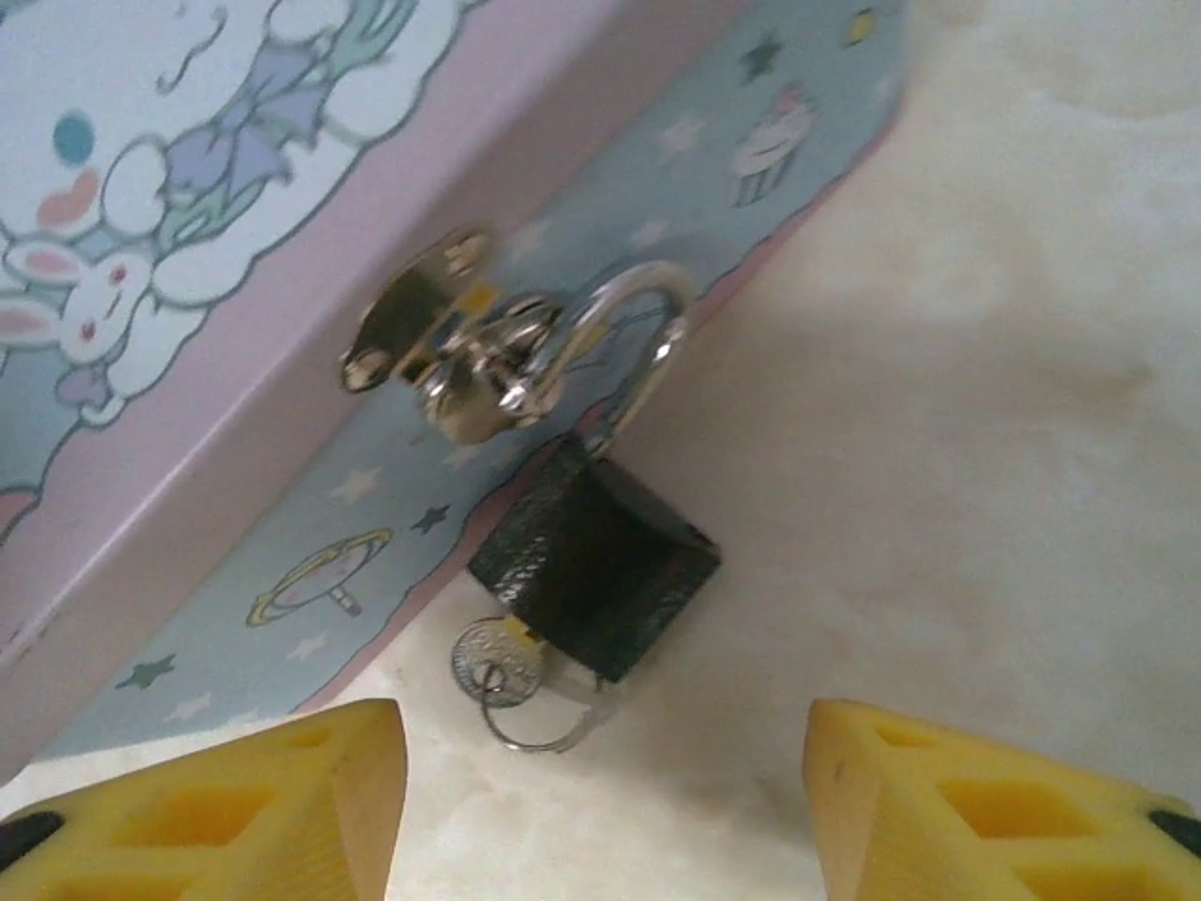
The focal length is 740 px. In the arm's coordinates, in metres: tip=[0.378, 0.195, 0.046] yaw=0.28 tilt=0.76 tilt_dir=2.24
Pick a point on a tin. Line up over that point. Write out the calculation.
Tin: pixel (207, 169)
Going straight down, the gripper lands at: (671, 713)
Offset right in the picture ≈ -0.028 m
Offset up in the picture ≈ 0.059 m
Picture right, in the arm's axes = (cos(yaw), sin(yaw)) = (cos(0.28), sin(0.28)) = (0.961, 0.276)
Picture up, in the arm's axes = (-sin(yaw), cos(yaw)) = (-0.276, 0.961)
Move = offset right × picture right + offset up × picture up = -0.028 × (0.961, 0.276) + 0.059 × (-0.276, 0.961) = (-0.043, 0.049) m
Goal = tip + move = (0.378, 0.195) + (-0.043, 0.049) = (0.335, 0.244) m
Distance to move = √((-0.043)² + 0.049²) = 0.065 m
Lined up before moving (within 0.02 m)? 0.065 ≥ 0.02, so no
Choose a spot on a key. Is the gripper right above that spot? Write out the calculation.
Key: pixel (492, 659)
Going straight down, the gripper lands at: (671, 713)
Offset right in the picture ≈ -0.033 m
Offset up in the picture ≈ 0.008 m
Picture right, in the arm's axes = (cos(yaw), sin(yaw)) = (cos(0.28), sin(0.28)) = (0.961, 0.276)
Picture up, in the arm's axes = (-sin(yaw), cos(yaw)) = (-0.276, 0.961)
Move = offset right × picture right + offset up × picture up = -0.033 × (0.961, 0.276) + 0.008 × (-0.276, 0.961) = (-0.034, -0.001) m
Goal = tip + move = (0.378, 0.195) + (-0.034, -0.001) = (0.344, 0.194) m
Distance to move = √((-0.034)² + (-0.001)²) = 0.034 m
Lined up (within 0.02 m)? 0.034 ≥ 0.02, so no
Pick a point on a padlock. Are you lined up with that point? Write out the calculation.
Padlock: pixel (597, 562)
Going straight down, the gripper lands at: (671, 713)
Offset right in the picture ≈ -0.006 m
Offset up in the picture ≈ 0.023 m
Picture right, in the arm's axes = (cos(yaw), sin(yaw)) = (cos(0.28), sin(0.28)) = (0.961, 0.276)
Picture up, in the arm's axes = (-sin(yaw), cos(yaw)) = (-0.276, 0.961)
Move = offset right × picture right + offset up × picture up = -0.006 × (0.961, 0.276) + 0.023 × (-0.276, 0.961) = (-0.012, 0.020) m
Goal = tip + move = (0.378, 0.195) + (-0.012, 0.020) = (0.366, 0.215) m
Distance to move = √((-0.012)² + 0.020²) = 0.023 m
Lined up (within 0.02 m)? 0.023 ≥ 0.02, so no
